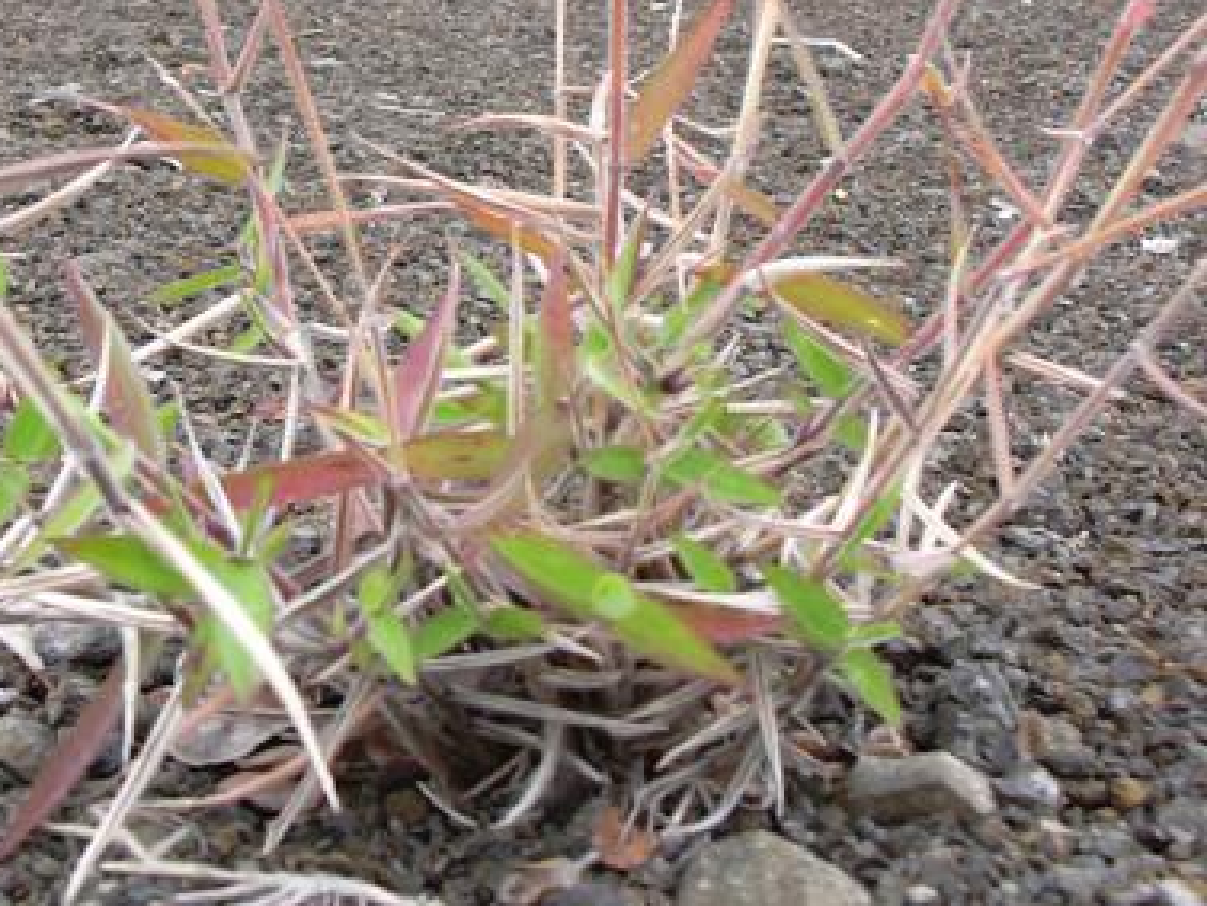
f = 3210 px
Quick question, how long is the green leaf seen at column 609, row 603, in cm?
close to 5.8 centimeters
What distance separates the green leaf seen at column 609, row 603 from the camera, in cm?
Around 66.8 centimeters.
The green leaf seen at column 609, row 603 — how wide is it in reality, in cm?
About 1.1 centimeters, judging by the image.
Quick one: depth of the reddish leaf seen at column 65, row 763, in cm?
I'd say 70.3 centimeters.
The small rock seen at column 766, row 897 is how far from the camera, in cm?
70.8 centimeters, roughly.
